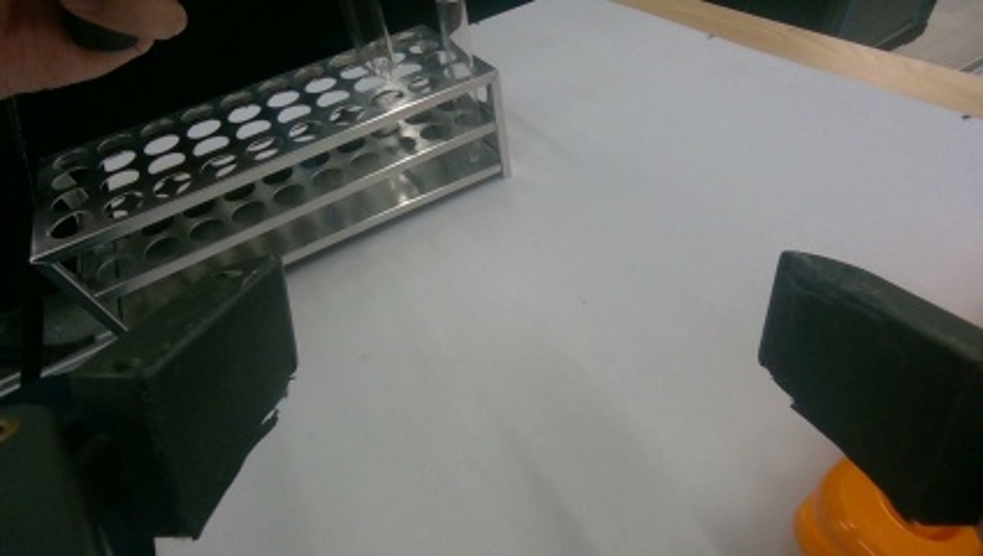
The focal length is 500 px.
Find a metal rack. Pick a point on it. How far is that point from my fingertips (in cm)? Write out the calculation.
Where the fingertips would meet: pixel (530, 316), depth ≈ 11.2 cm
Metal rack: pixel (272, 170), depth ≈ 25.1 cm
Forward = object depth - fingertip depth = 25.1 - 11.2 = 13.9 cm
Right of the fingertips ≈ -11.8 cm
Down from the fingertips ≈ -6.3 cm
Total distance = √(forward² + right² + down²) = √(13.9² + (-11.8)² + (-6.3)²) = 19.3 cm
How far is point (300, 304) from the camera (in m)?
0.279
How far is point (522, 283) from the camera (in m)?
0.268
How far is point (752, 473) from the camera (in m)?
0.187
